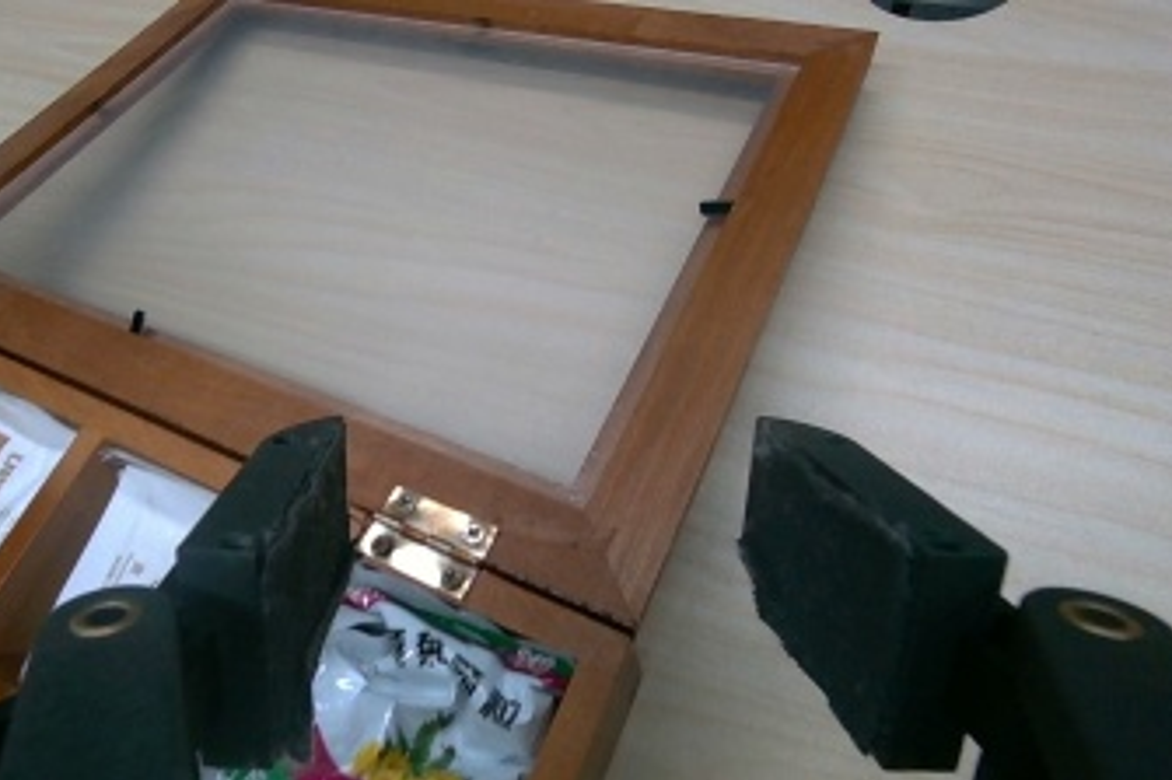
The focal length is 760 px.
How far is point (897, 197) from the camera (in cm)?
21.4
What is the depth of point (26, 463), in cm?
19.8
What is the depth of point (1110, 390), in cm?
17.9
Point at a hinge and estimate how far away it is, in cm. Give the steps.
Position in the image: (428, 540)
Endpoints: (376, 515), (476, 565)
Size in pixels = √((476 − 376)² + (565 − 515)²) = 112 px
Actual size ≈ 2.2 cm
Distance from the camera = focal length × actual size ÷ size in pixels = 760 × 2.2 ÷ 112 = 14.9 cm
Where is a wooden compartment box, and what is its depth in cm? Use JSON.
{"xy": [152, 208], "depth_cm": 28.3}
